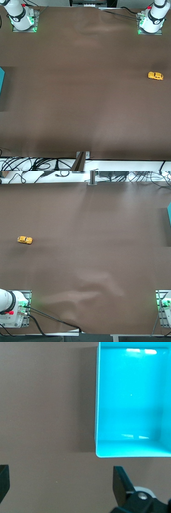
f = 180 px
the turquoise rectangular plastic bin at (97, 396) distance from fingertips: 32 cm
